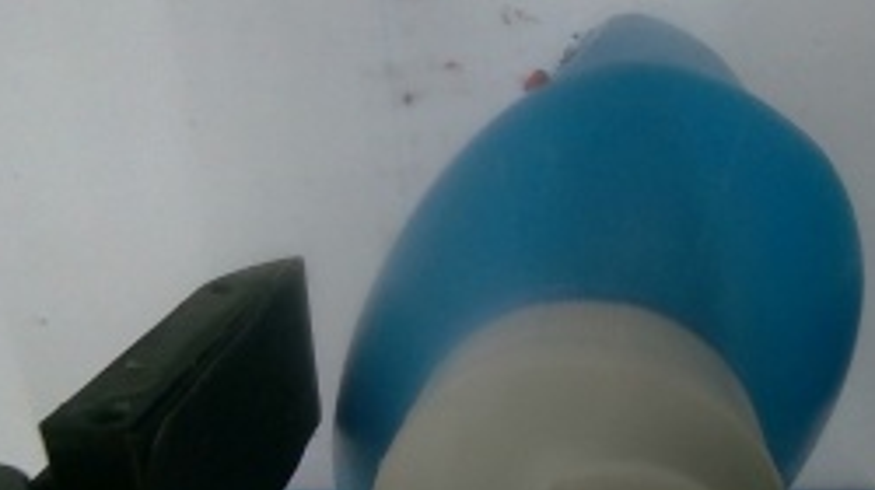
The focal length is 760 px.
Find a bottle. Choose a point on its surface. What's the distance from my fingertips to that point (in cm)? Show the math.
Where the fingertips would meet: at (608, 300), depth: about 11.4 cm
Bottle: at (600, 355), depth: about 5.8 cm
Ahead = object depth - fingertip depth = 5.8 - 11.4 = -5.6 cm
Right of the fingertips: about -0.5 cm
Down from the fingertips: about 0.1 cm
Straight-line distance = sqrt(ahead^2 + right^2 + down^2) = sqrt((-5.6)^2 + (-0.5)^2 + 0.1^2) = 5.6 cm
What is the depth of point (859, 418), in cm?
25.7
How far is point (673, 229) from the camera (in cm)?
7.3
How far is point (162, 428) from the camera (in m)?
0.065
